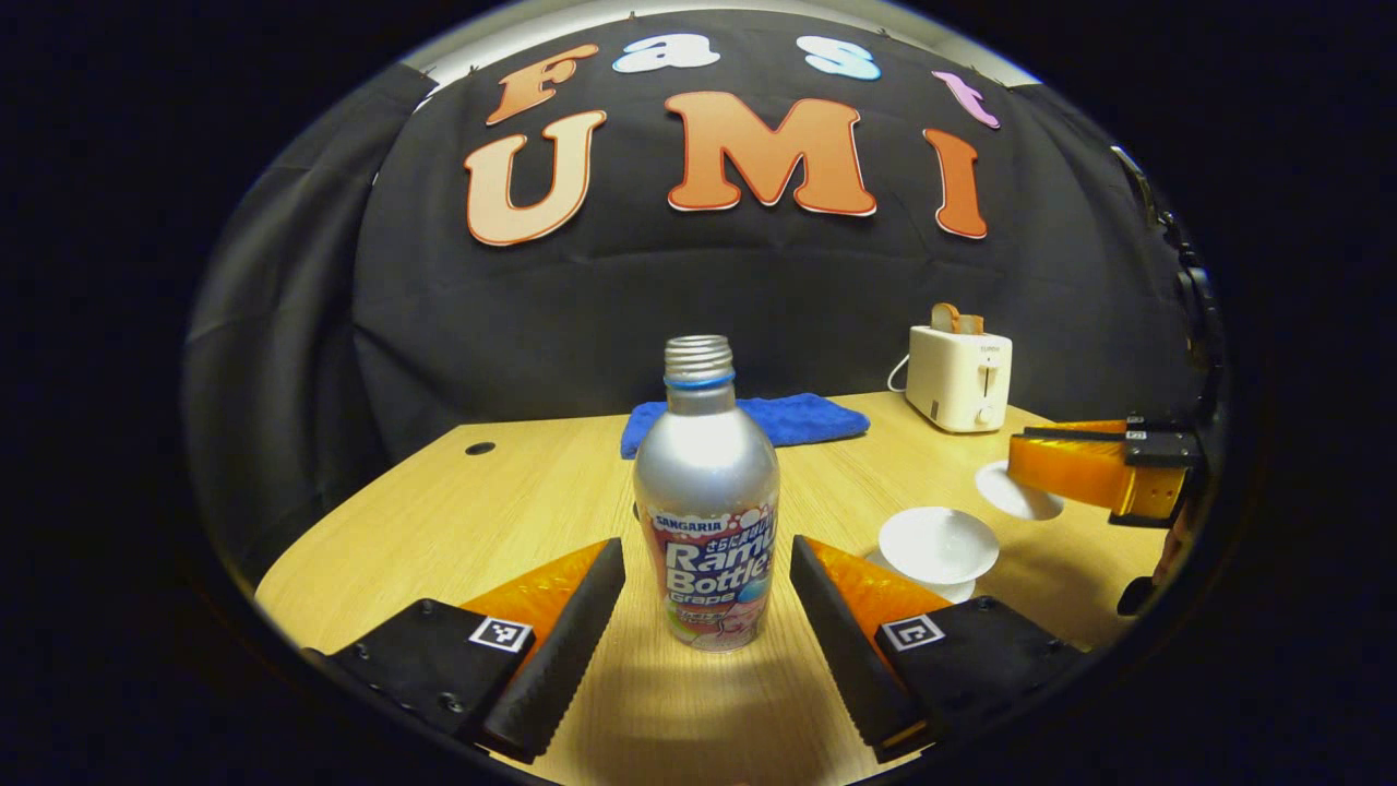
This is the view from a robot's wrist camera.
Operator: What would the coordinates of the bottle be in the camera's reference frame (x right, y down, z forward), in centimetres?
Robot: 0.2, 2.3, 11.8
